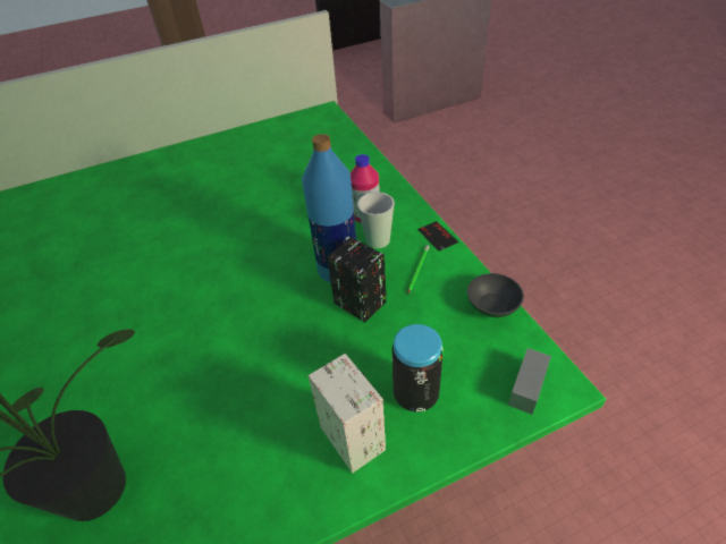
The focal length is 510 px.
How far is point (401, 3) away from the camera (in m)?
2.36

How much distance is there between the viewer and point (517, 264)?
196.1cm

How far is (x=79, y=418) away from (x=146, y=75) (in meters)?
0.96

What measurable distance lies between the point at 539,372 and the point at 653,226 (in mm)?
1564

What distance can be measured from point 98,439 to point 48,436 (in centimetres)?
7.4

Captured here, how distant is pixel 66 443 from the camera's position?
0.70 meters

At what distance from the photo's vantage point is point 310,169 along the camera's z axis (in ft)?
2.91

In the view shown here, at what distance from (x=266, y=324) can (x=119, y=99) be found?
2.629 ft

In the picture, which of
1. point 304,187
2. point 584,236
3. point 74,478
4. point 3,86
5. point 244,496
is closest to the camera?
point 74,478

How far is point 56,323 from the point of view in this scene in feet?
3.35

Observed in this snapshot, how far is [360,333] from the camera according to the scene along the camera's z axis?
3.145 ft

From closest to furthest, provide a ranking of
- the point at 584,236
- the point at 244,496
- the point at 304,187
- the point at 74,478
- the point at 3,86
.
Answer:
the point at 74,478, the point at 244,496, the point at 304,187, the point at 3,86, the point at 584,236

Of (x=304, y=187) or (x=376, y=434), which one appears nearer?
(x=376, y=434)

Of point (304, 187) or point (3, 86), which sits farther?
point (3, 86)

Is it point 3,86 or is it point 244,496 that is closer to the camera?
point 244,496

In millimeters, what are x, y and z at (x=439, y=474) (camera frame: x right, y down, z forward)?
(115, 304, 765)

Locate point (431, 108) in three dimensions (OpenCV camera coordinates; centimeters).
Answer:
(37.6, -89.7, 279.3)

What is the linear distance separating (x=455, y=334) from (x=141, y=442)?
0.57 m

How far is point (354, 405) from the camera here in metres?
0.68

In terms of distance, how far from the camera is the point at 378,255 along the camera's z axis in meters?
0.91

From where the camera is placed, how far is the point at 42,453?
696 mm

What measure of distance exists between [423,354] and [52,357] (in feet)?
2.33

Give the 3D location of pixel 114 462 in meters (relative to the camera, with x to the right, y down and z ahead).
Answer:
(-0.356, 0.274, 0.730)
